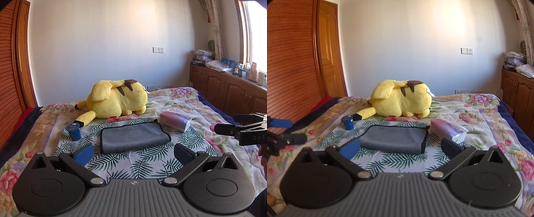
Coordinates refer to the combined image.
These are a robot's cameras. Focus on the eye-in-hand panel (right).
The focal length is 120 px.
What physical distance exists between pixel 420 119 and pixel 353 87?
1637 mm

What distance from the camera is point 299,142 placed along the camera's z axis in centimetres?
13.4

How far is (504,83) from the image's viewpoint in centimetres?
126.0

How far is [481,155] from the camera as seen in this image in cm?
7.2

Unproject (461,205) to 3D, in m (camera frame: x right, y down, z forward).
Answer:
(0.024, 0.038, 0.034)

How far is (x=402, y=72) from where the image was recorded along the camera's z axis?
1.712m

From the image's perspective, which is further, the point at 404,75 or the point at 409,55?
the point at 404,75

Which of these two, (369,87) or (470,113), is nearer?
(470,113)

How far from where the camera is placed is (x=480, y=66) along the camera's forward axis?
1.377m

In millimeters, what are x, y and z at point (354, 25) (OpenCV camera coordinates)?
(-750, -1331, 1531)

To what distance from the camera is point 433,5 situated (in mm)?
1188

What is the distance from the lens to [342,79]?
6.138 feet

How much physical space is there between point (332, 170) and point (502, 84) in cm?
198.8

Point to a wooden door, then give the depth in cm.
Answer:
(328,55), 150.2 cm

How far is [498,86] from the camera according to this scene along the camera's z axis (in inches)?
55.07

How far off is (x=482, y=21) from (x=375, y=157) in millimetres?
1965

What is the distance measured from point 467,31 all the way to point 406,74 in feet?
3.588
